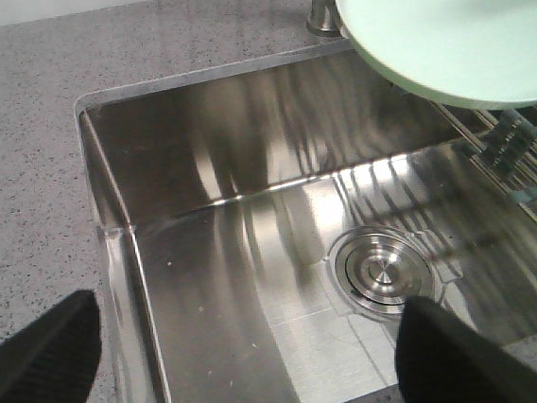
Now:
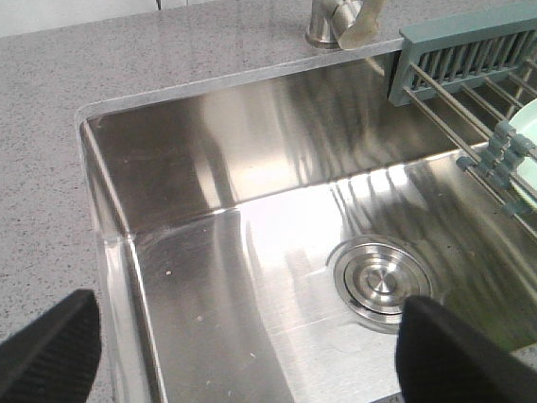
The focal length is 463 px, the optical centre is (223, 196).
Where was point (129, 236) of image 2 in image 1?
[130, 227]
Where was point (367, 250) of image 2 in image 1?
[369, 240]
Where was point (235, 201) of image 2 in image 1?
[236, 192]
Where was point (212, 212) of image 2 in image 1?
[212, 203]
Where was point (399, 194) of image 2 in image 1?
[402, 184]
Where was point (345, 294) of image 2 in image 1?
[347, 285]
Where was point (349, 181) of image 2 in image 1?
[351, 171]
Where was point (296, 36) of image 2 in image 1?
[297, 24]
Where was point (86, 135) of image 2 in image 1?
[85, 125]
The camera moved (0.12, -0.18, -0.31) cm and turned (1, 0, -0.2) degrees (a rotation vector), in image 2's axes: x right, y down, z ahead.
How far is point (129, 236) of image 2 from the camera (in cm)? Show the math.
Match in image 1: (130, 227)
Lens distortion: small
Without the rotation = (130, 227) rotated by (-1, 0, 0.2) degrees = (130, 235)
Shift in x = 130 - 129 = 1 px, too small to triangulate
Depth by eye ≈ 60.5 cm
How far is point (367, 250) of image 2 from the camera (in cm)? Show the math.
Match in image 1: (369, 240)
Lens distortion: small
Without the rotation = (369, 240) rotated by (-1, 0, 0.2) degrees = (369, 249)
Shift in x = 369 - 367 = 2 px, too small to triangulate
Depth by eye ≈ 60.8 cm
